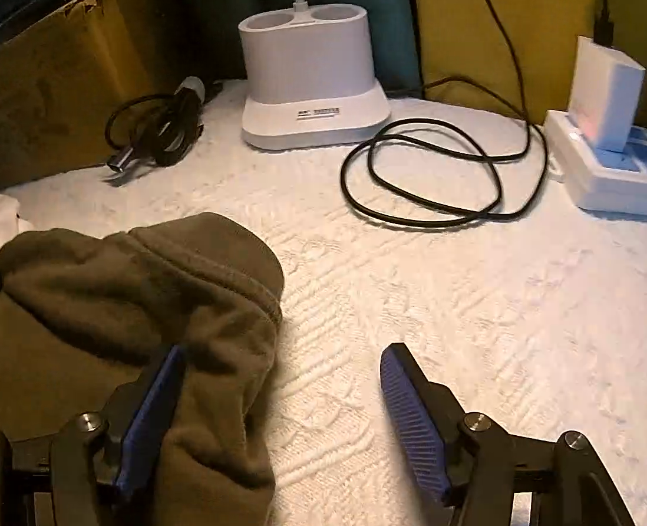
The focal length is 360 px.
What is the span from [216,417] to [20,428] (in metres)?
0.087

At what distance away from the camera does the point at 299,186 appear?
19.7 centimetres

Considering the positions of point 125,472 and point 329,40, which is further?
point 329,40

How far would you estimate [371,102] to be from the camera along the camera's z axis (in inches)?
8.96

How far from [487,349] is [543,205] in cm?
9.5

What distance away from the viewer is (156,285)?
0.380 feet

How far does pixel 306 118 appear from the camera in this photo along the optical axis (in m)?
0.221

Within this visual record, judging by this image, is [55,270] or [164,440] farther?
[55,270]

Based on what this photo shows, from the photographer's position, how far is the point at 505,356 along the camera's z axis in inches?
4.82

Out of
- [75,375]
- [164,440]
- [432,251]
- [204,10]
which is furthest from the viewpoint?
[204,10]

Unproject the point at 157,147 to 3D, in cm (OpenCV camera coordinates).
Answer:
(-11.2, -7.9, 22.2)

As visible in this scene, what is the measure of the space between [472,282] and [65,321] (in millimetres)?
167

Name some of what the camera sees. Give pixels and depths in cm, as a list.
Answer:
- white bedcover [491, 324]: 13.2 cm

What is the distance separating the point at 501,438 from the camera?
0.070 meters

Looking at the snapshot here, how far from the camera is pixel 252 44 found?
209mm

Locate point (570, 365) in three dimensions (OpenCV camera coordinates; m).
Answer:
(0.098, 0.039, 0.115)

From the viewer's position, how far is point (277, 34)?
7.88 inches

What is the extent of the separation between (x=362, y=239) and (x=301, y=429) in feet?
0.290
